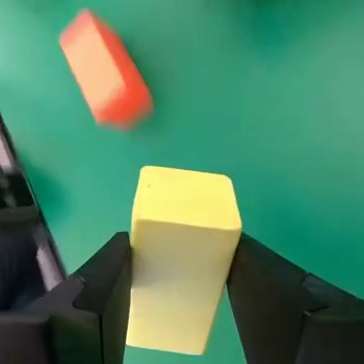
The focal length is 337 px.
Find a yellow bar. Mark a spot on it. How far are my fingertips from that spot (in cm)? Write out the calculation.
Where the fingertips would meet: at (177, 245), depth ≈ 10.9 cm
Yellow bar: at (180, 253), depth ≈ 9.5 cm
Ahead = object depth - fingertip depth = 9.5 - 10.9 = -1.4 cm
Right of the fingertips ≈ 0.0 cm
Down from the fingertips ≈ 0.0 cm
Total distance = √(ahead² + right² + down²) = √((-1.4)² + 0.0² + 0.0²) = 1.4 cm
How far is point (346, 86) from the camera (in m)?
0.15
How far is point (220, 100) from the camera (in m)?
0.19
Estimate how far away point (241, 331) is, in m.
0.09
